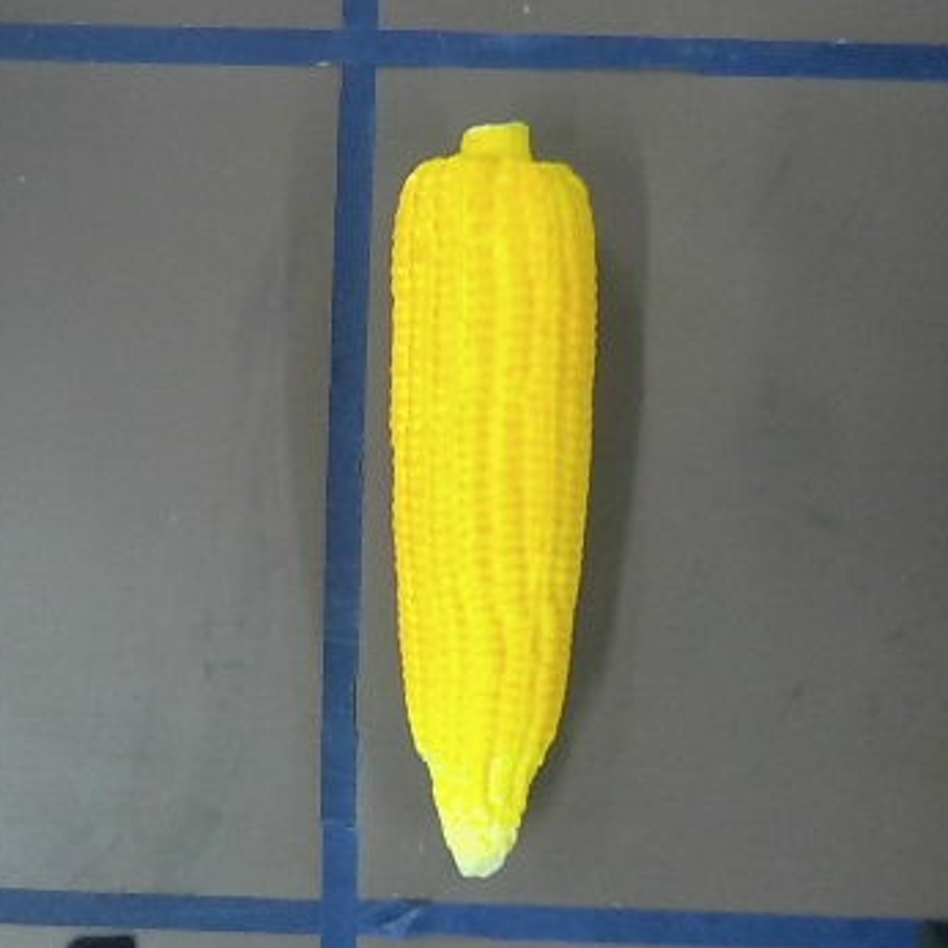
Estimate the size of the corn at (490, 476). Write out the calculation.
Actual span ~ 18.8 cm
Endpoints: (485, 875), (496, 127)
Span in pixels = sqrt((496 - 485)**2 + (875 - 127)**2) = 748 px
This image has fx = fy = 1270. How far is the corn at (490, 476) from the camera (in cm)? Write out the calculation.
Distance from the camera = focal length * actual span / span in pixels = 1270 * 18.8 / 748 = 31.9 cm
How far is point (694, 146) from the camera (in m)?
0.34
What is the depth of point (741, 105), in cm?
34.2
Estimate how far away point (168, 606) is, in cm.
35.0
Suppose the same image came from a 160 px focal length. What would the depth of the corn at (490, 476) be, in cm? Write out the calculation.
Distance from the camera = focal length * actual span / span in pixels = 160 * 18.8 / 748 = 4.0 cm
